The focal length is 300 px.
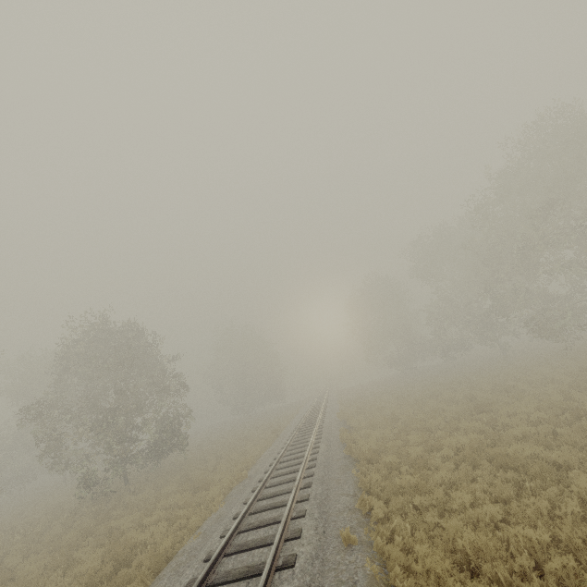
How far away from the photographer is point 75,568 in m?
9.89

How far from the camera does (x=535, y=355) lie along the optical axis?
28011 millimetres

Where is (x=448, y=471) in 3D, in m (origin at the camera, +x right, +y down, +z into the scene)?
(4.89, 5.64, 9.31)

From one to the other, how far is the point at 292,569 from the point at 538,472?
6365 millimetres

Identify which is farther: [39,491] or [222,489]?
[39,491]

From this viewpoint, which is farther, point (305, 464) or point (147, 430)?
point (147, 430)

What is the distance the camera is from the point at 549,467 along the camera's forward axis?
7469mm

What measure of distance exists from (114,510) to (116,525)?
3.07 metres

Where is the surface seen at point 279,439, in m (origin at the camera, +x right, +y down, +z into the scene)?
(-1.05, 10.95, 22.03)

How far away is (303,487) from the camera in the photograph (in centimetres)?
1022

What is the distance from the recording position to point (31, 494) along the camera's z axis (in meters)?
31.8

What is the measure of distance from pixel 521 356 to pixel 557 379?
16204 millimetres

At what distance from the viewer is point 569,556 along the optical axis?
15.7 feet

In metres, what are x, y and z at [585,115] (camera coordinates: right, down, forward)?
(19.40, -11.81, 19.75)

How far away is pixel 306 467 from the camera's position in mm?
12417

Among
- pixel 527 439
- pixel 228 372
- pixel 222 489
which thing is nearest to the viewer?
pixel 527 439

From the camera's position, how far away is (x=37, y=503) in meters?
24.5

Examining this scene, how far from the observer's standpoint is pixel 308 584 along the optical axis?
18.1 feet

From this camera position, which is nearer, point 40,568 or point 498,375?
point 40,568

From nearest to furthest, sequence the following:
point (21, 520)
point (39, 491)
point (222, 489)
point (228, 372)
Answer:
point (222, 489) → point (21, 520) → point (39, 491) → point (228, 372)

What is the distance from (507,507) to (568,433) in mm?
4880

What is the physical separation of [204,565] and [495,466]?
27.8 ft

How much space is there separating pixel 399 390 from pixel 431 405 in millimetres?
10568
